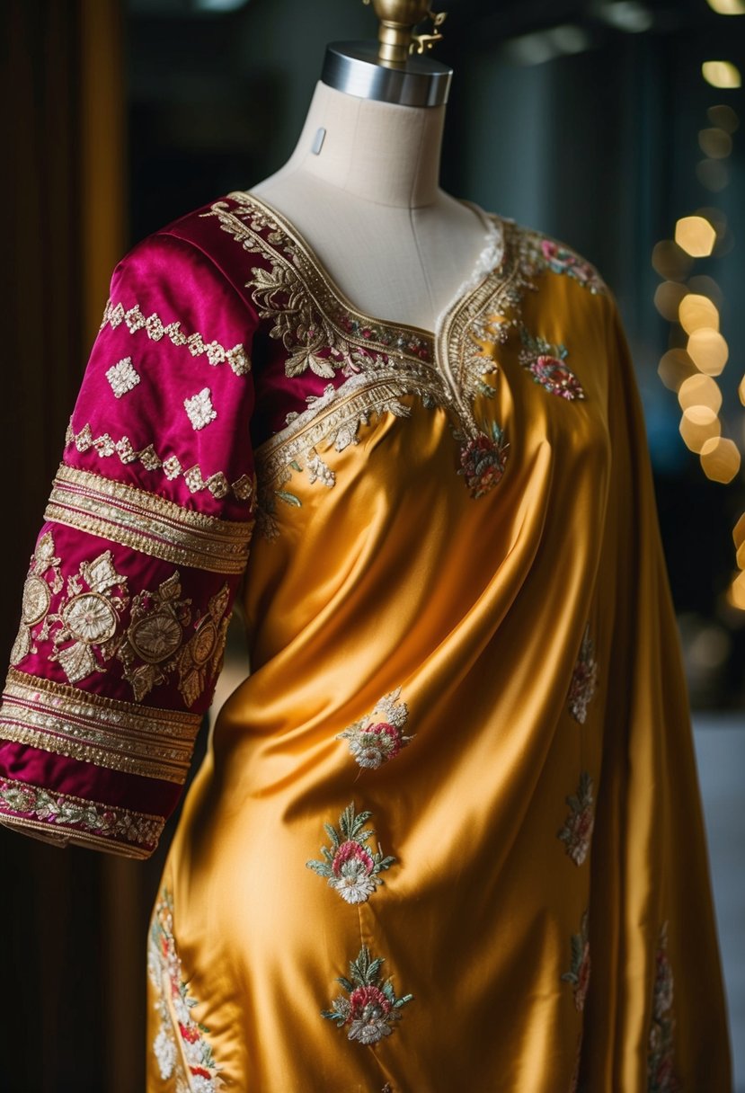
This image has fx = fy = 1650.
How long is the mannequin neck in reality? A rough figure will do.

It comes to about 0.1 meters.

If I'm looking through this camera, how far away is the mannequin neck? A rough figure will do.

It's about 1.3 meters away.

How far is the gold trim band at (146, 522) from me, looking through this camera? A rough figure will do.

It's roughly 1.2 meters from the lens.

